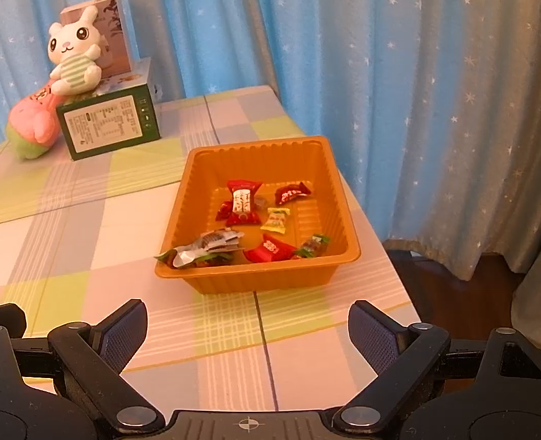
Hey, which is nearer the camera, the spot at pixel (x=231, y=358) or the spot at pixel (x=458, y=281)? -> the spot at pixel (x=231, y=358)
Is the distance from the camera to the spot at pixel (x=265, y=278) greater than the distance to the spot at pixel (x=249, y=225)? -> nope
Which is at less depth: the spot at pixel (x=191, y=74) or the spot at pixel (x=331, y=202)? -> the spot at pixel (x=331, y=202)
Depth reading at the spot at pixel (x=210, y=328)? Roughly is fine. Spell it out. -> four hundred seven millimetres
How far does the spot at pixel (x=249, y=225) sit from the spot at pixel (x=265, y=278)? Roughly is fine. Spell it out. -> one hundred thirty-six millimetres
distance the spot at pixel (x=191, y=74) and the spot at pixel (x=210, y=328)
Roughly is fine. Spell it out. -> eight hundred twenty-four millimetres
